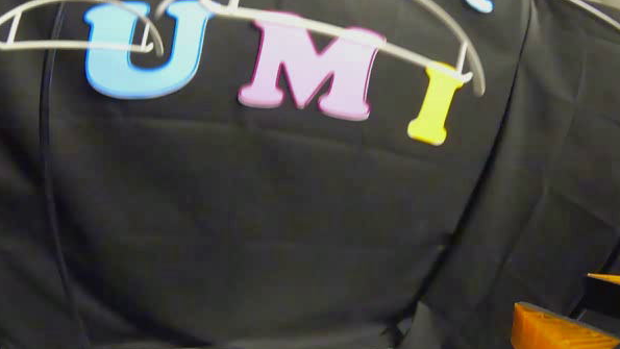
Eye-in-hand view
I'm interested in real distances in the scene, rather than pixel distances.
Query: Say how far pixel (x=370, y=21) is from pixel (x=300, y=284).
Result: They're about 880 mm apart.
Query: So how far away from us is pixel (x=219, y=317) in this picture?
Result: Pixel (x=219, y=317) sits about 906 mm away.
Query: How far back from the lens is pixel (x=370, y=21)?
Result: I'd estimate 775 mm.
Query: Estimate depth: pixel (x=431, y=95).
Result: It's about 886 mm away.
Query: Find the distance between pixel (x=300, y=284) and the camera.
Result: 956 mm.
Query: Where along the depth axis is pixel (x=288, y=235), counting from the camera?
Result: About 892 mm.
Query: Would you say pixel (x=85, y=306) lies more than 2000 mm from where the camera is? Write 1 for yes and 0 for no.
Result: 0
